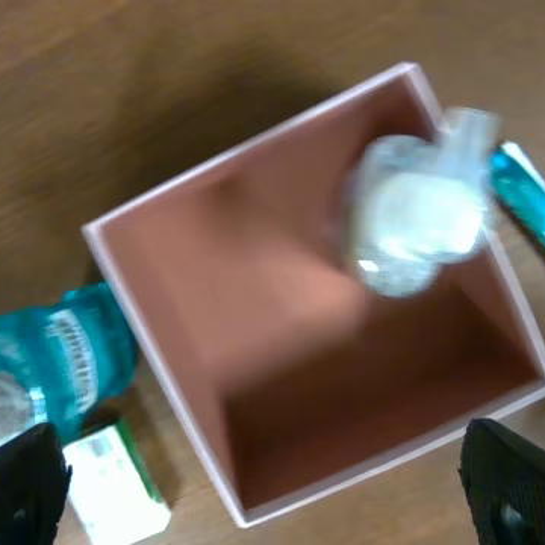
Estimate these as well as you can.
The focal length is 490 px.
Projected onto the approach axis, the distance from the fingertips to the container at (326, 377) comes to 21.9 cm.
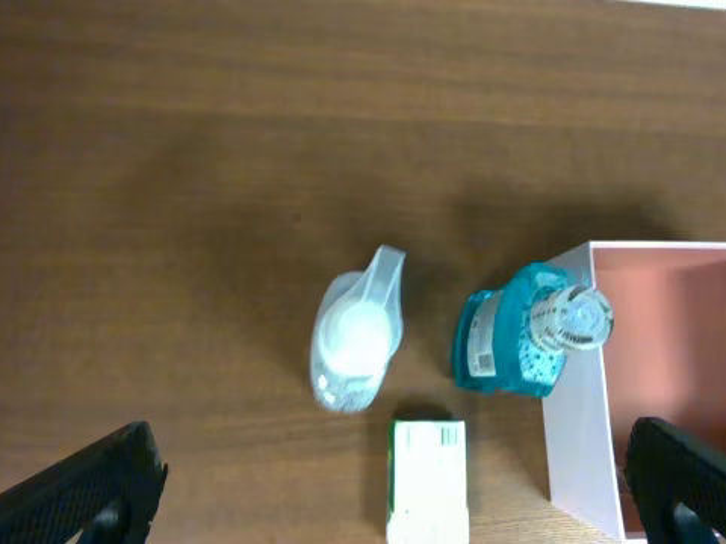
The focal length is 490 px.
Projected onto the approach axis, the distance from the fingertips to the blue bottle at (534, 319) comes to 14.9 cm.
